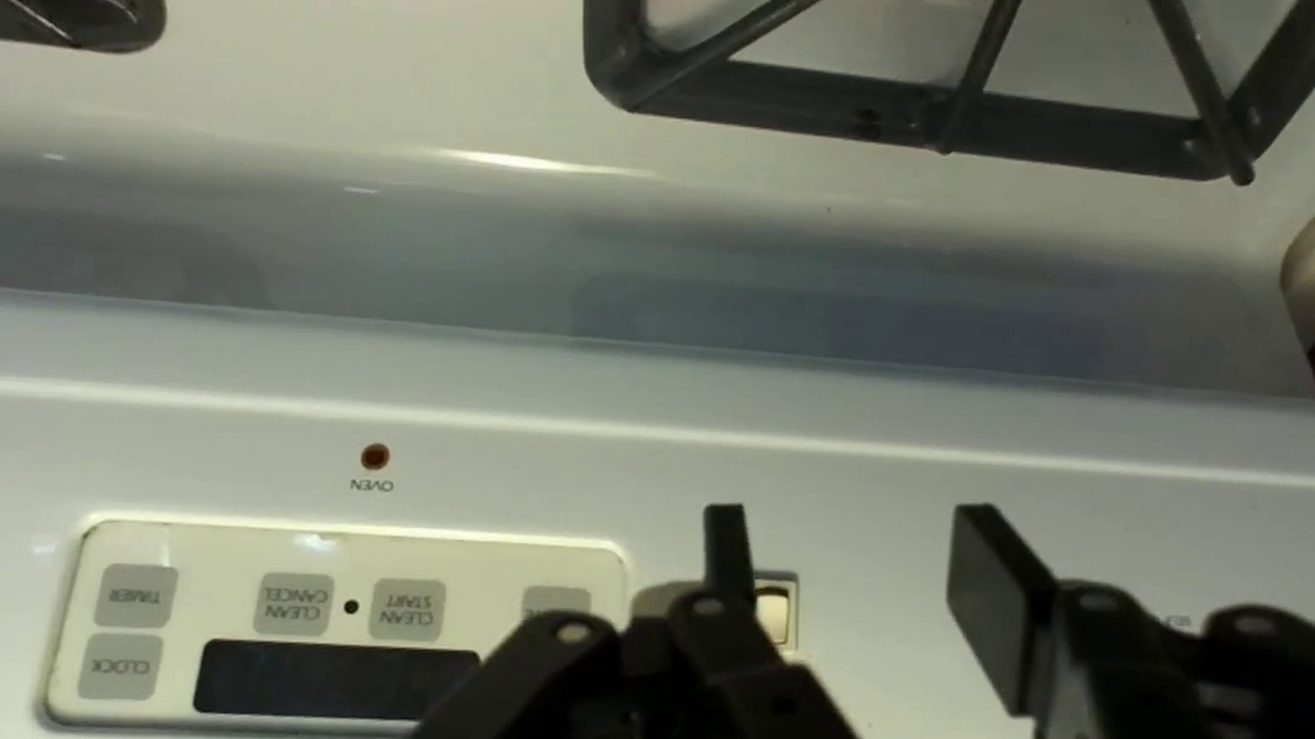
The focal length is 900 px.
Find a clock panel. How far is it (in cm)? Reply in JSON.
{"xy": [227, 617], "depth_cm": 23.9}
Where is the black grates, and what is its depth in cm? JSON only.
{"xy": [1044, 132], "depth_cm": 35.1}
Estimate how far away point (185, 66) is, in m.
0.325
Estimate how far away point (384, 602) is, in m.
0.246
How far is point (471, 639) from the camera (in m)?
0.246
